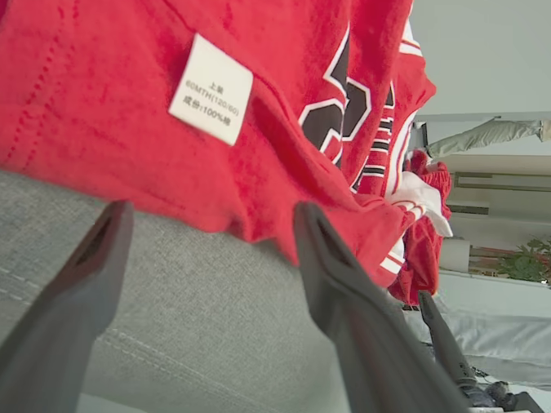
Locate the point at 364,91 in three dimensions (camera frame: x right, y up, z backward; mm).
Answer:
(54, 71, -257)

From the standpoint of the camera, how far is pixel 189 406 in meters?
0.240

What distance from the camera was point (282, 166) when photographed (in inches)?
7.25

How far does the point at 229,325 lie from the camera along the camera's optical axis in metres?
0.224

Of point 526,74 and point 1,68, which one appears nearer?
point 1,68

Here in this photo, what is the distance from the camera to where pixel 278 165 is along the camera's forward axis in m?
0.182

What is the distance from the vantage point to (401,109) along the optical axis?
372 millimetres

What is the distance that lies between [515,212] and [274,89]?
388.1cm

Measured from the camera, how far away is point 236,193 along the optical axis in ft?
0.528

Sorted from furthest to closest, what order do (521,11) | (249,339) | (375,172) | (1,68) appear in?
(521,11)
(375,172)
(249,339)
(1,68)

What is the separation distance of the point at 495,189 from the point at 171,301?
144.18 inches

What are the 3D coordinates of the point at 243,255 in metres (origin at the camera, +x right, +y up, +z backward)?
(-0.017, -0.026, -0.209)

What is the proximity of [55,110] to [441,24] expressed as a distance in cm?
84.9

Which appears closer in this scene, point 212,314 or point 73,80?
point 73,80

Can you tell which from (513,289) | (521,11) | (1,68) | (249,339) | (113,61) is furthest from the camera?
(513,289)

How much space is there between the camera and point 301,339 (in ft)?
1.009

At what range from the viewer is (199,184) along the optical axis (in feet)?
0.465

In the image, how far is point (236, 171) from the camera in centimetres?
16.1

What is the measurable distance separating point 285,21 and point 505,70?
0.814m

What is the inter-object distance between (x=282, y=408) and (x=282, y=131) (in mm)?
267

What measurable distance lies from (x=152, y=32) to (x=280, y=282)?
171 mm

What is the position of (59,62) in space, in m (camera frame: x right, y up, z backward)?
(-0.053, 0.036, -0.089)

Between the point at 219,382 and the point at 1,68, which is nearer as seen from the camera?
the point at 1,68
